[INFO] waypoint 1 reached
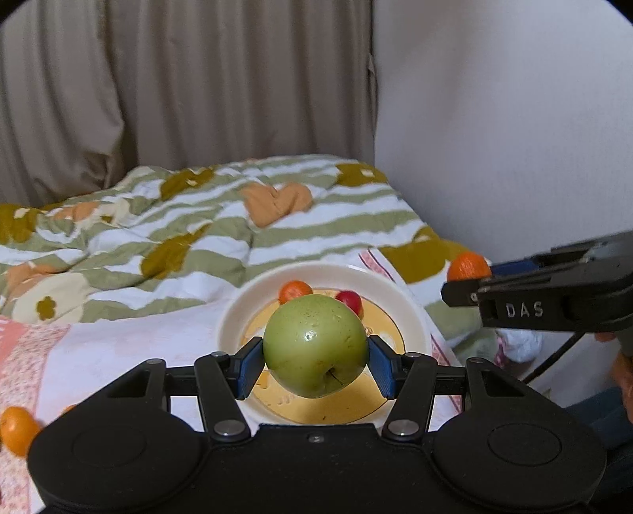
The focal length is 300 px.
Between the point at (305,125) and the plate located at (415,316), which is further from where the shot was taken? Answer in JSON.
{"estimate": "point at (305,125)"}

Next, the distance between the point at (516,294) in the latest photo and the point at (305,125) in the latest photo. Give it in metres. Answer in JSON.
{"estimate_m": 1.373}

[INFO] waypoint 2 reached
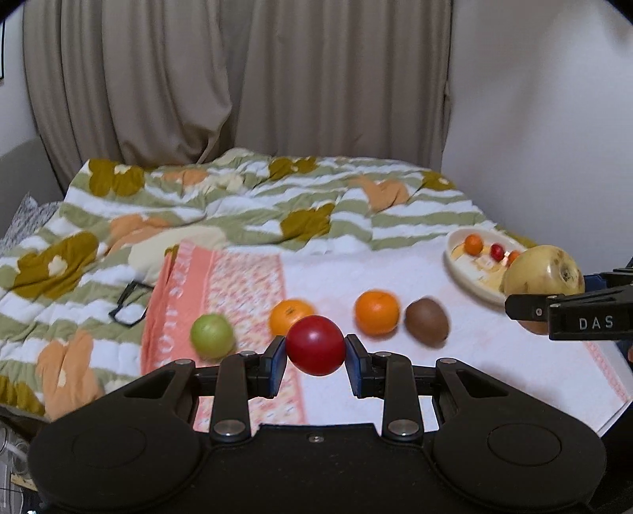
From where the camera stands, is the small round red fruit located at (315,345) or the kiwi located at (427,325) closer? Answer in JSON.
{"estimate": "small round red fruit"}

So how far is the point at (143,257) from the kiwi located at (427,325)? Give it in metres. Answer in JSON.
{"estimate_m": 0.694}

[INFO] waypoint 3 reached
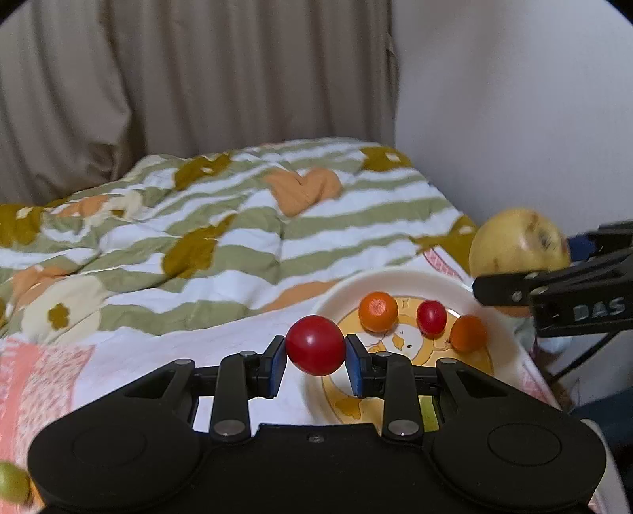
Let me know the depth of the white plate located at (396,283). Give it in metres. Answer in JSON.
{"estimate_m": 0.295}

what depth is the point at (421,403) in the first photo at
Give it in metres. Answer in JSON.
{"estimate_m": 0.072}

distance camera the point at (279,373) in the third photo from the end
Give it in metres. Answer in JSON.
{"estimate_m": 0.130}

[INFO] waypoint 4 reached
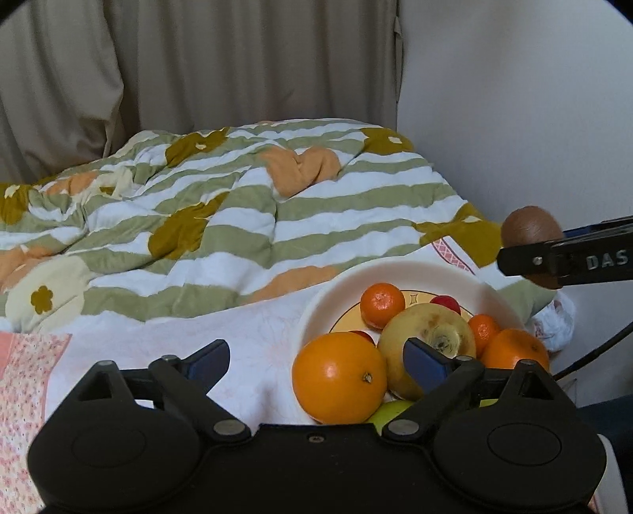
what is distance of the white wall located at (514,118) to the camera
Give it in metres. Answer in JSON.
{"estimate_m": 0.574}

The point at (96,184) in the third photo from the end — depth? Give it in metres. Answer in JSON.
{"estimate_m": 0.814}

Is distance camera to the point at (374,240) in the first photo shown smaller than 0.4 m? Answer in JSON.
{"estimate": false}

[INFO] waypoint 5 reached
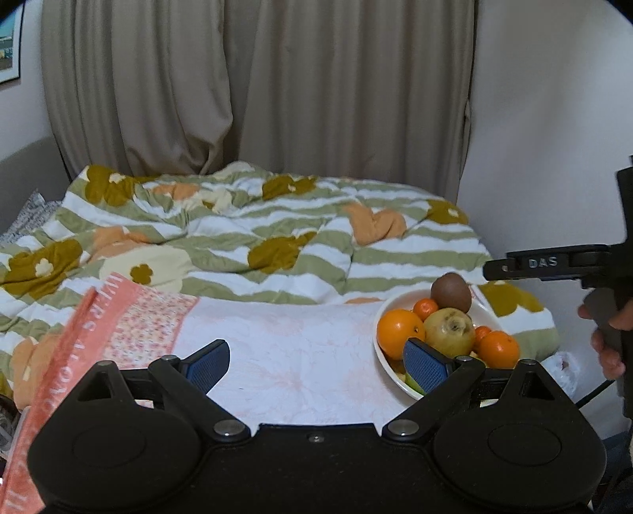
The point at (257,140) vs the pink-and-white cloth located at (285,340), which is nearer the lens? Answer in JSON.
{"estimate": "pink-and-white cloth located at (285,340)"}

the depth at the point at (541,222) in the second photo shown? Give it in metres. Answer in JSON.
{"estimate_m": 0.853}

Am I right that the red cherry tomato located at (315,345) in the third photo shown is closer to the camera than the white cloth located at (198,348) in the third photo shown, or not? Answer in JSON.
{"estimate": true}

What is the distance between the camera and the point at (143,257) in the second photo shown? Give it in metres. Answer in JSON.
{"estimate_m": 0.684}

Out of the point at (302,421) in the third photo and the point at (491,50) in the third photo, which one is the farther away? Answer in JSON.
{"estimate": "point at (491,50) in the third photo"}

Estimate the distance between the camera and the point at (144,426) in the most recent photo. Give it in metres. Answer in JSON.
{"estimate_m": 0.054}

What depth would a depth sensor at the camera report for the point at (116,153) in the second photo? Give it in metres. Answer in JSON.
{"estimate_m": 1.104}

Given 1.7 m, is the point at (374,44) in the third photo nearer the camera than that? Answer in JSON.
{"estimate": true}

